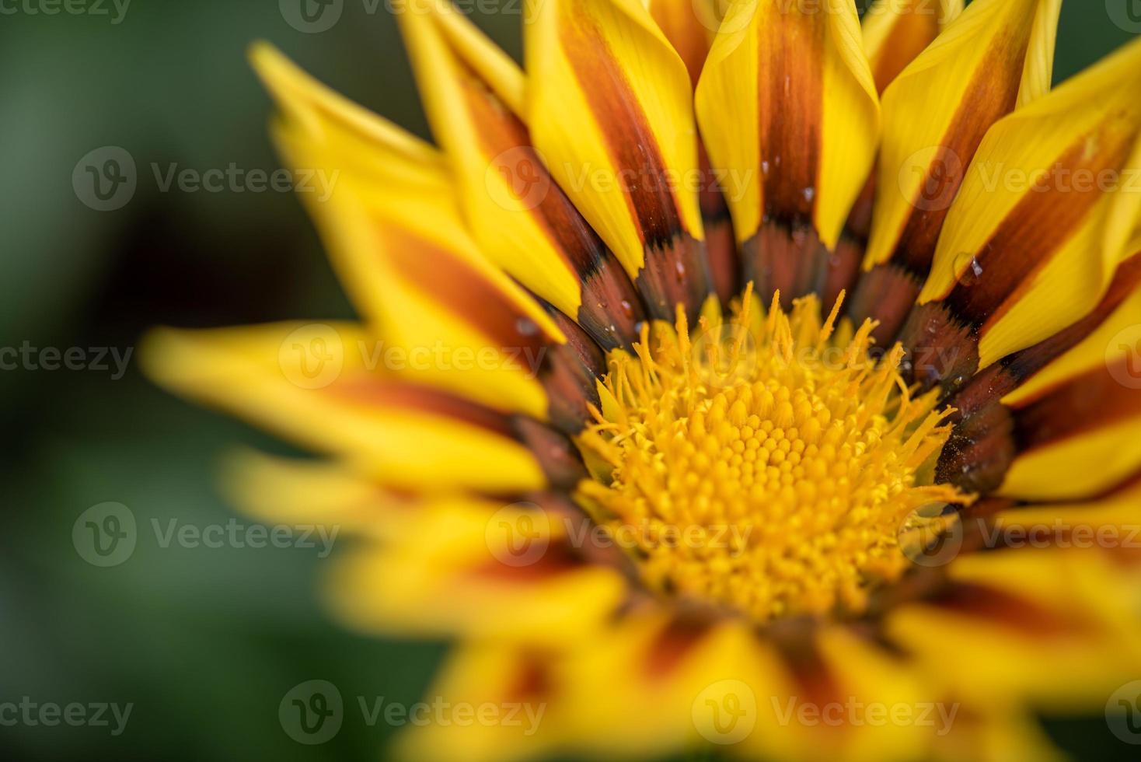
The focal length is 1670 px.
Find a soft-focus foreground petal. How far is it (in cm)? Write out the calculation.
Location: (356, 405)
Opposite edges: (148, 337), (575, 477)
Span in the image = √((575 − 148)² + (477 − 337)²) = 449 px
Real span ≈ 2.6 cm
Depth = focal length × real span ÷ span in the image = 1670 × 2.6 ÷ 449 = 9.7 cm
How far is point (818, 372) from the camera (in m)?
0.122
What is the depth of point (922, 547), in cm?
11.2
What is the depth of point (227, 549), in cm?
11.2
